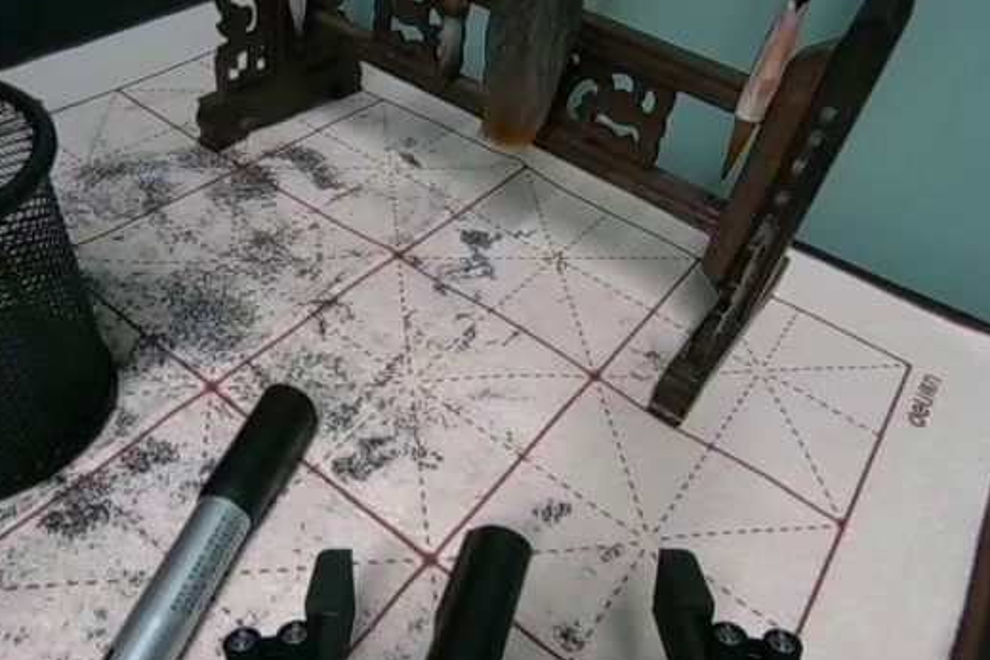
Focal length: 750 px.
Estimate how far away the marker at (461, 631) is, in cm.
19.8
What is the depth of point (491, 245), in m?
0.331
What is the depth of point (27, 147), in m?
0.210
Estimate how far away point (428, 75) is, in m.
0.314
